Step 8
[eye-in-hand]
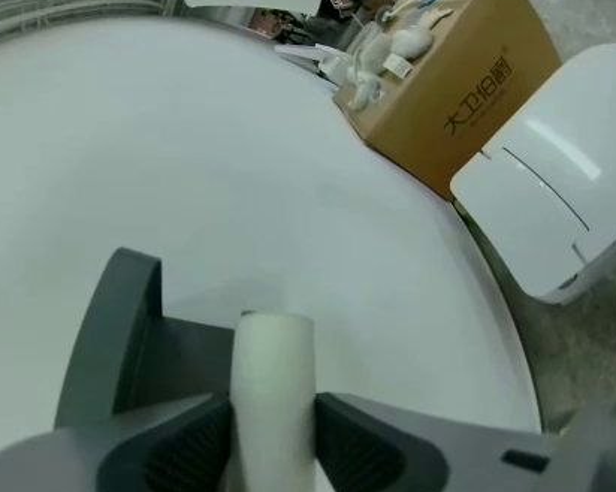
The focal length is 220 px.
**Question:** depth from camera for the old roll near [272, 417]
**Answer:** 78 mm

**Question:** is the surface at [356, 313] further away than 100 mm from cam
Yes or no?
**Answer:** yes

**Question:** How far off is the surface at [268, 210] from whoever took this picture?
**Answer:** 305 mm

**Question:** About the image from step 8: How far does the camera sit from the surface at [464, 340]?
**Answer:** 358 mm

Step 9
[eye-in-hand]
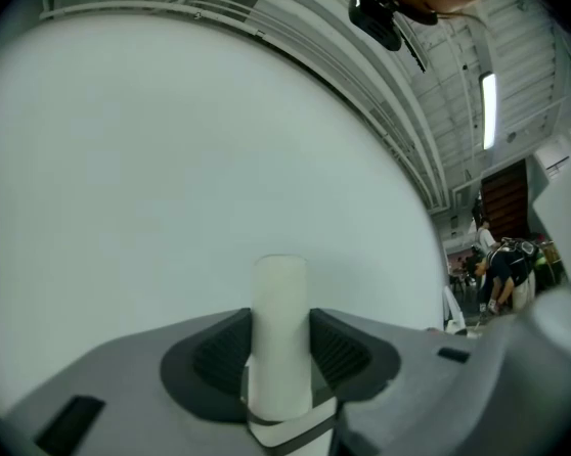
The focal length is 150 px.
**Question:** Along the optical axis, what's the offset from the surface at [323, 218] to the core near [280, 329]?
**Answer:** -227 mm

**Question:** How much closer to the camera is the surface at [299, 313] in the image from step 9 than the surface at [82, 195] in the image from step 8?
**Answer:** 75 mm

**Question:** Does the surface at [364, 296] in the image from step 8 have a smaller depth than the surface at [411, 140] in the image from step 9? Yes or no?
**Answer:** yes

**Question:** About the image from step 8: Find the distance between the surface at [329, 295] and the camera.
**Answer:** 264 mm

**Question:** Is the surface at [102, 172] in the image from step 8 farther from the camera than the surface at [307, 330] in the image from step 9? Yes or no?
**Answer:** yes

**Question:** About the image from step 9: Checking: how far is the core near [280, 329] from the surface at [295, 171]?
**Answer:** 298 mm

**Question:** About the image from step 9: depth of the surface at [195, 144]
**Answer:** 209 mm

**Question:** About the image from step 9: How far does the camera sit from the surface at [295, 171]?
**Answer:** 320 mm

